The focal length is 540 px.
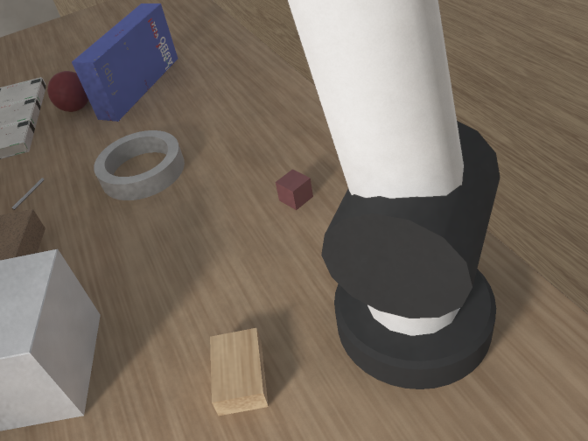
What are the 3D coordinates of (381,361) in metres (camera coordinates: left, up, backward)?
(-0.061, -0.099, -0.381)

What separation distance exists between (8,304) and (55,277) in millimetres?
38

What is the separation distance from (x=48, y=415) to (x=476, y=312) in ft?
1.084

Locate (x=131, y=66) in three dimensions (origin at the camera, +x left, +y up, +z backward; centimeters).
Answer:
(22.5, 21.4, -74.0)

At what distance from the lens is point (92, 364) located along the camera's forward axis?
0.449 m

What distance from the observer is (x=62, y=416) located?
1.350ft

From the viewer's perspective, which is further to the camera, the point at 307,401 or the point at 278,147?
the point at 278,147

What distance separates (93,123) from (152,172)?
20.5 cm

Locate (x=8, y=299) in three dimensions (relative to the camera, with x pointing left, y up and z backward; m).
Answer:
(0.212, -0.059, -0.392)

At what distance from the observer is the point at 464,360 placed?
1.235ft

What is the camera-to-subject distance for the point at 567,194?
1.445 meters

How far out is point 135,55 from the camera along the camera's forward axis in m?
0.744

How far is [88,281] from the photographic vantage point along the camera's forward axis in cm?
52.0

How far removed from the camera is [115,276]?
20.46 inches

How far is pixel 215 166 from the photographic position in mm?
625

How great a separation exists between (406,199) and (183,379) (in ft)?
0.788

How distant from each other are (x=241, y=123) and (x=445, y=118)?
427 millimetres

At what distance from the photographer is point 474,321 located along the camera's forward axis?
1.278ft

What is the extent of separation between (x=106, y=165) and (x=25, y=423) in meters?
0.308
